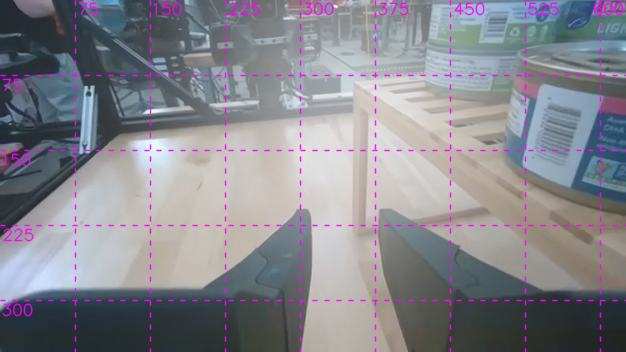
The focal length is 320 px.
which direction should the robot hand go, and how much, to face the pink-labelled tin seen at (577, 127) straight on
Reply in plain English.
81 mm right and 33 mm up should do it.
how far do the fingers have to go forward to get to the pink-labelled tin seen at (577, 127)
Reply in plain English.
Roughly 11 mm.
